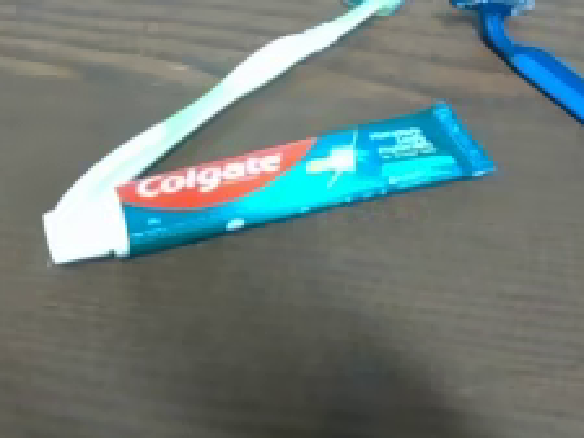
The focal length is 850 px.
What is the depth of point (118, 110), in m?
0.310
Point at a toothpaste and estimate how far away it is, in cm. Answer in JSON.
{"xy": [398, 154], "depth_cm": 27.5}
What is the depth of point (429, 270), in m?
0.259
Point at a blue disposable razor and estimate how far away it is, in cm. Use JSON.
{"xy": [497, 1], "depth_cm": 32.4}
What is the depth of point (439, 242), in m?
0.266
